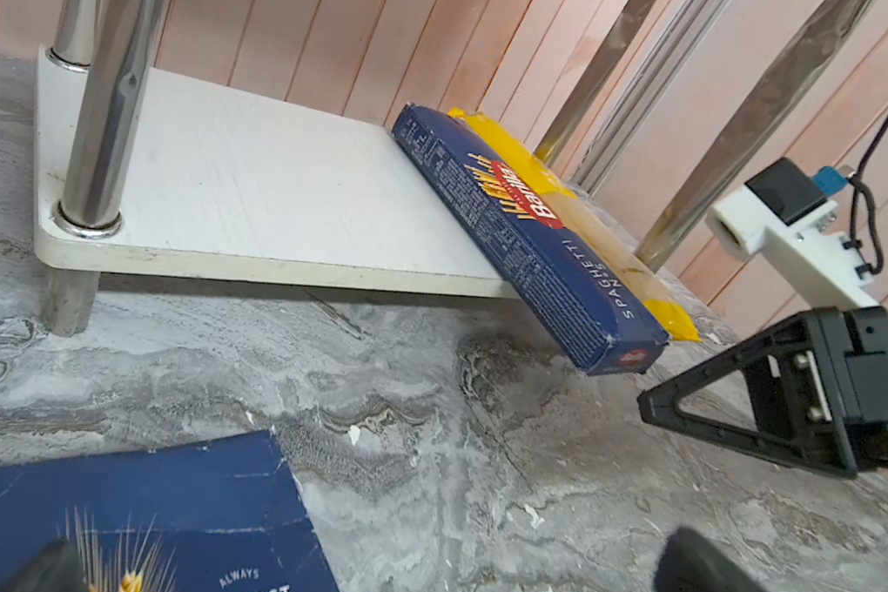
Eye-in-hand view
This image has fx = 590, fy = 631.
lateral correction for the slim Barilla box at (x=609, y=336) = Right
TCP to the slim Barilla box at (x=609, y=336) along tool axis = 214 millimetres
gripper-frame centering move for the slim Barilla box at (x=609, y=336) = 138 millimetres to the right, 118 millimetres down
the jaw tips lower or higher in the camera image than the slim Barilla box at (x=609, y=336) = Lower
